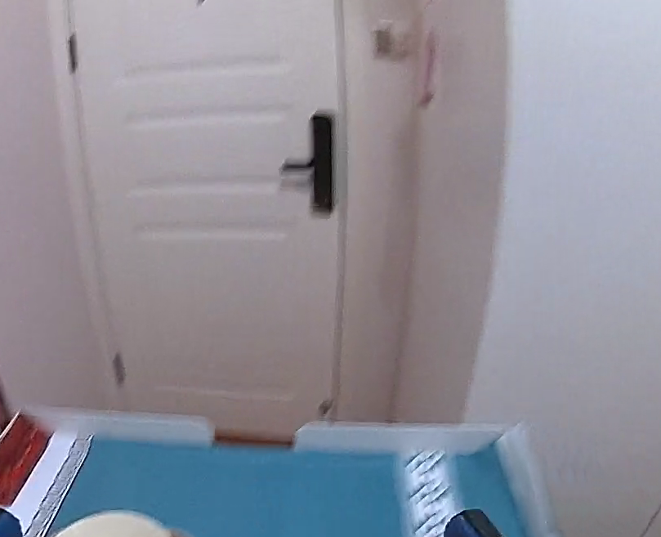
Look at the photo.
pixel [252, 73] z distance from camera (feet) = 4
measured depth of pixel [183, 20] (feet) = 4
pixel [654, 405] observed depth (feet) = 3
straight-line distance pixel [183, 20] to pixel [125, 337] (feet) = 3
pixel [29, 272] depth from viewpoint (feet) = 4
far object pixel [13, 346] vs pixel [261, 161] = pixel [261, 161]
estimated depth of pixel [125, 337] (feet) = 5
